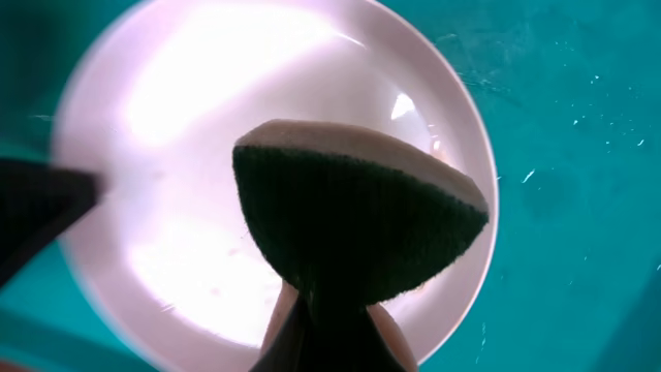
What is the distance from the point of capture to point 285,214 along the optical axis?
71 mm

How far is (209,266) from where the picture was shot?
0.557ft

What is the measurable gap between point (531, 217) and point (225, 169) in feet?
0.465

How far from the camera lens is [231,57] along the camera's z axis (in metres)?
0.146

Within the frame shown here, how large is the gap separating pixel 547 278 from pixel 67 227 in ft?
0.726

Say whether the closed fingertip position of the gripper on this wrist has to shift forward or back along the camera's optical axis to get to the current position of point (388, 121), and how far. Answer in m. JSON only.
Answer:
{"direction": "forward", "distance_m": 0.049}

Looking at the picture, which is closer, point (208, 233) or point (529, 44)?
point (529, 44)

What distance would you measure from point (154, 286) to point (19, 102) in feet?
0.375

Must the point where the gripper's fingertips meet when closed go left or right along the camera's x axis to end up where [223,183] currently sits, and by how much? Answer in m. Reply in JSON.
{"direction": "left", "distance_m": 0.049}

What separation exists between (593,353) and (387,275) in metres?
0.157

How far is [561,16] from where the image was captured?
0.432ft

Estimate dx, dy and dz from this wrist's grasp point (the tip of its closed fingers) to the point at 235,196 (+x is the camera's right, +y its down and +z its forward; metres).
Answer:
(-0.043, -0.029, 0.064)

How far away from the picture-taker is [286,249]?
74 mm

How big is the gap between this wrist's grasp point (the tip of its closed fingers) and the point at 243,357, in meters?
0.108

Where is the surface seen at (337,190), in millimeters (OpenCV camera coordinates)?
(2, 1, 68)

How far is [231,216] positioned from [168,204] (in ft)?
0.109

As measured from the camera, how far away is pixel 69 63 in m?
0.159

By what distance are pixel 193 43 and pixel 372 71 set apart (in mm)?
79

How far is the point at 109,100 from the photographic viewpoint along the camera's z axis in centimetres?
15.3

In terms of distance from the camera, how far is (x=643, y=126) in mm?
138

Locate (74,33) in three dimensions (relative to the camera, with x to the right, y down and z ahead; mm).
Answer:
(-119, -71, 156)

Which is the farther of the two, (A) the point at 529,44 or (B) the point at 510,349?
(B) the point at 510,349

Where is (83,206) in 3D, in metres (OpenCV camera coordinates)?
(-0.114, 0.010, 0.155)

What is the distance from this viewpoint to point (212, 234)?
0.166 metres

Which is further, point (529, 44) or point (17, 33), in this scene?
point (17, 33)
